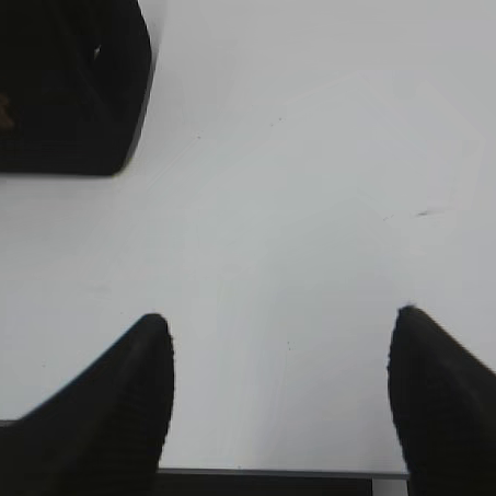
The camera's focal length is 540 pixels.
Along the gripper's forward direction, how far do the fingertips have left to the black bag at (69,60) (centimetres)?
26.8 cm.

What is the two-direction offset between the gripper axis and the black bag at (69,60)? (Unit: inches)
Left 5.2 in, up 1.4 in.

